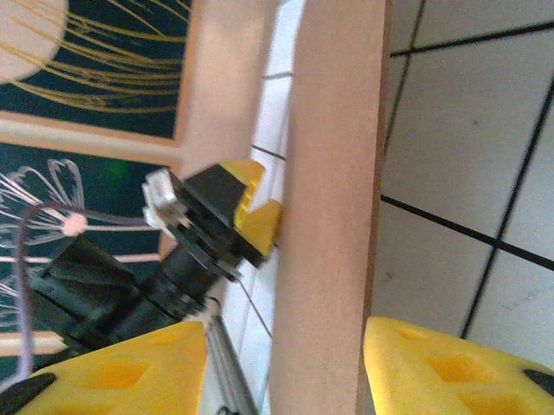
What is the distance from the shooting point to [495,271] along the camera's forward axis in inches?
6.40

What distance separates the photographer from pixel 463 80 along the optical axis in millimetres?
188

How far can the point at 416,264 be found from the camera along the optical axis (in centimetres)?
20.7

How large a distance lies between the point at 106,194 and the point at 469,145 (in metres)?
0.517

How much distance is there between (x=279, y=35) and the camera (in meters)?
0.461

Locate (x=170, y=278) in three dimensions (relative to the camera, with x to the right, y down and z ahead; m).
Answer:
(-0.097, 0.061, 0.310)

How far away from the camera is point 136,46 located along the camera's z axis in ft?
1.634

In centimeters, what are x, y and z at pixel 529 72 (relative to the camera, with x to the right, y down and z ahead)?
(11.7, -6.4, 15.7)

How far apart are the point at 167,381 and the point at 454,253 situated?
6.57 inches

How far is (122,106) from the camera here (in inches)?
20.21

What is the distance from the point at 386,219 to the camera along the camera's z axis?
236 millimetres

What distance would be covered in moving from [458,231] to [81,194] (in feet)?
1.735

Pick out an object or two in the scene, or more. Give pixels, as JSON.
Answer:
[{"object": "board", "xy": [333, 173]}]

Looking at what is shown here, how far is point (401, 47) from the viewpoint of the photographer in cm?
23.7

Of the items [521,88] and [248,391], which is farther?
[248,391]

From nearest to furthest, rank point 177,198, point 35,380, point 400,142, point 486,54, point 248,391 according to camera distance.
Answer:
point 35,380, point 486,54, point 400,142, point 177,198, point 248,391

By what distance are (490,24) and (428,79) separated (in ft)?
0.139

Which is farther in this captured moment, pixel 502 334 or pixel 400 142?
pixel 400 142
